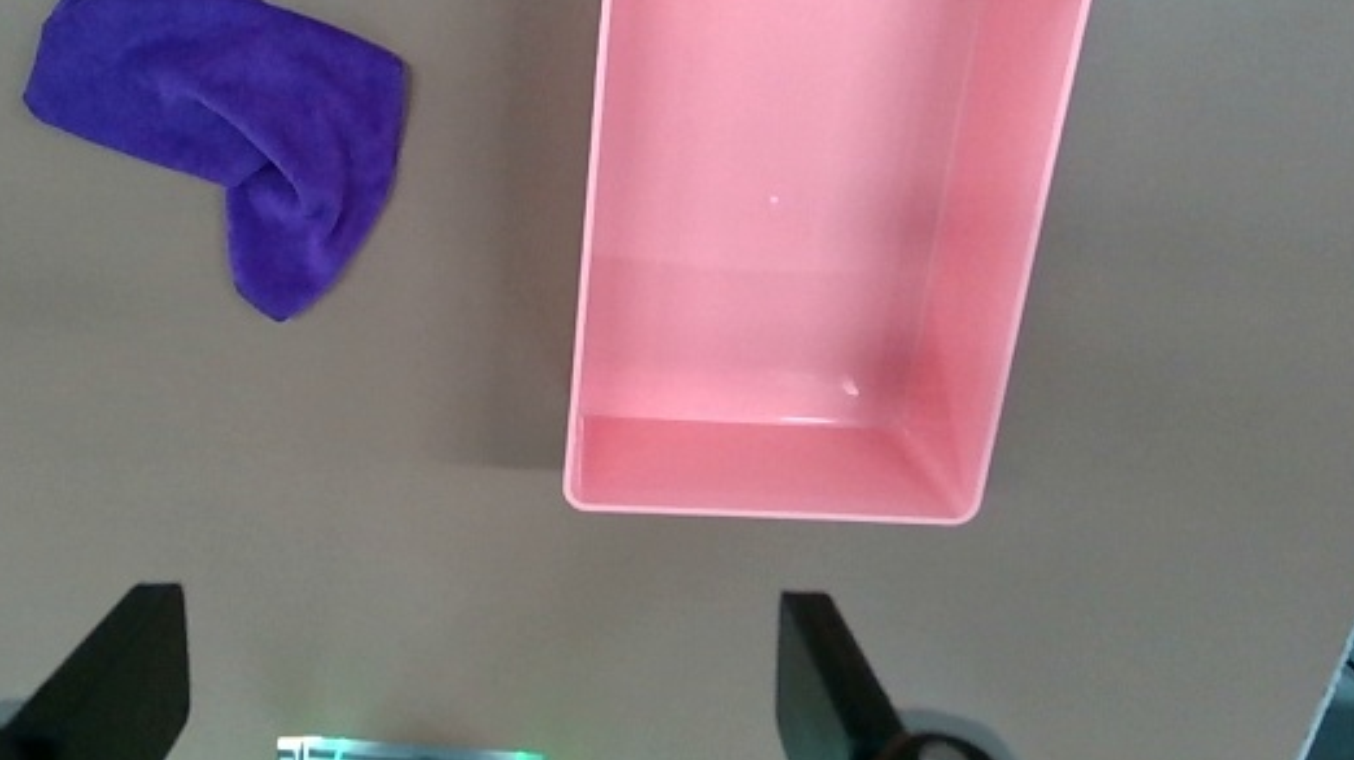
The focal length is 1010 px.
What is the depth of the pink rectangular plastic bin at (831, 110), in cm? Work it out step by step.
True size ≈ 24.9 cm
Opposite edges: (586, 209), (1033, 245)
Size in the image = sqrt((1033 - 586)^2 + (245 - 209)^2) = 448 px
Distance from the camera = focal length * true size / size in the image = 1010 * 24.9 / 448 = 56.1 cm
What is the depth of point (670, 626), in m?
0.71
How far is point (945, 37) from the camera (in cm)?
58.6
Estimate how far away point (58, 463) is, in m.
0.66
